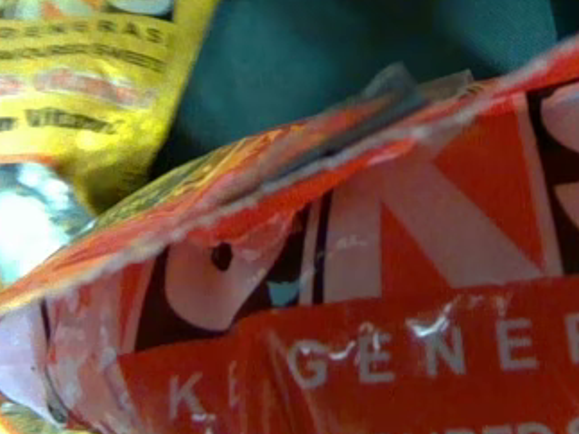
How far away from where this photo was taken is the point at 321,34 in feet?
0.538

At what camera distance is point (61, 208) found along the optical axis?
5.56 inches

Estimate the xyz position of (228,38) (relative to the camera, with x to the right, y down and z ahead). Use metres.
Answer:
(-0.017, -0.051, 0.171)

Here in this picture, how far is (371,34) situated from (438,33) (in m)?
0.019

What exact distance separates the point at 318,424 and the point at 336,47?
124 mm

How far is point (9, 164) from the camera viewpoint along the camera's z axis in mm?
138

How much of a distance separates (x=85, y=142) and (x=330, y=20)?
7.2cm

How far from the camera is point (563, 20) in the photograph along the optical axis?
0.464ft

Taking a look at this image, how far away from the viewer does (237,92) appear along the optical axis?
6.87 inches

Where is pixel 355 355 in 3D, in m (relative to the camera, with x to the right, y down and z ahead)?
(0.007, 0.015, 0.062)

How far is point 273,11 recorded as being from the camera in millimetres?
165

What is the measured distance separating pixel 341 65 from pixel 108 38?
0.062m

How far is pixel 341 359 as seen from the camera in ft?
0.205

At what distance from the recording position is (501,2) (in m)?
0.150

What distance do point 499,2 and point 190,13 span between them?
0.266 feet

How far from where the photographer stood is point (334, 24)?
6.39 inches

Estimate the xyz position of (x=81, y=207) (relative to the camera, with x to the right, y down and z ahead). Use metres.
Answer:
(-0.046, -0.003, 0.142)
